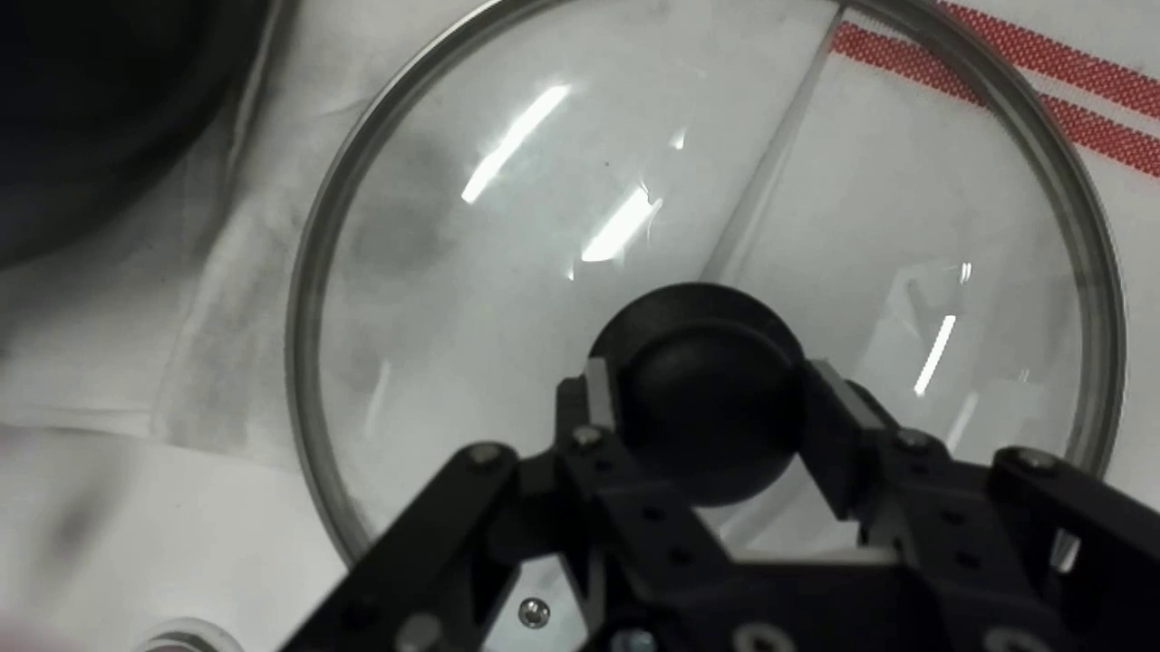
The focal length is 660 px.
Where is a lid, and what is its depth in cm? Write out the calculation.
Position in the image: (613, 148)
Endpoints: (294, 293), (1096, 201)
Size in the image = √((1096 - 294)² + (293 - 201)²) = 807 px
Actual size ≈ 24.0 cm
Depth = focal length × actual size / size in the image = 660 × 24.0 / 807 = 19.6 cm
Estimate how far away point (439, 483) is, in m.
0.110
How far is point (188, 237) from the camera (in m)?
0.214
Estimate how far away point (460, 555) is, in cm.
9.4
